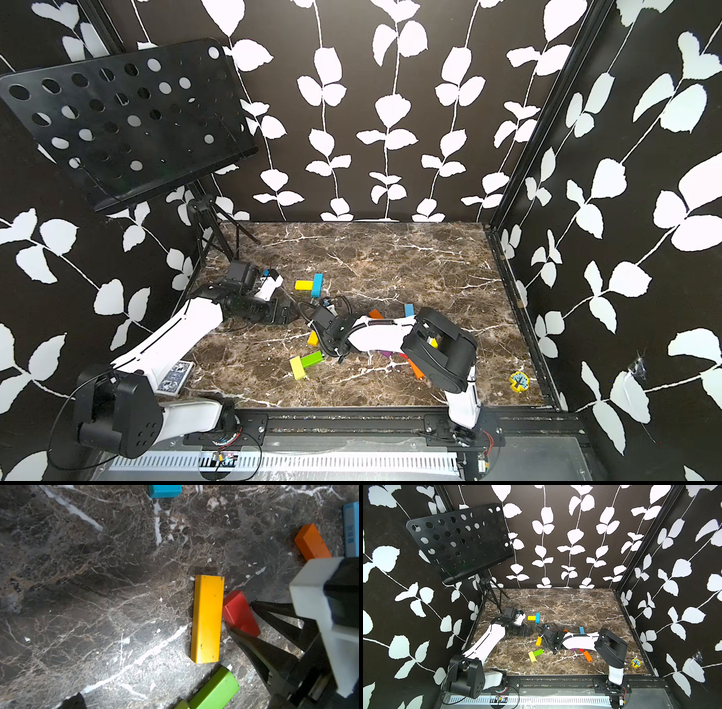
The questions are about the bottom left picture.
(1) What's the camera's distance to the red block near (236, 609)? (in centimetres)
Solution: 21.8 cm.
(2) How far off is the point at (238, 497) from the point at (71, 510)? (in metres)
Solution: 0.182 m.
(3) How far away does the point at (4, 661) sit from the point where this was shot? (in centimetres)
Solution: 14.4 cm.
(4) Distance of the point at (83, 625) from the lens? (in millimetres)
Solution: 166 mm.
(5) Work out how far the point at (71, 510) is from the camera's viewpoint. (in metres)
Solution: 0.156 m.
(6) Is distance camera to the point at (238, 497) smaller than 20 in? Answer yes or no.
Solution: Yes.
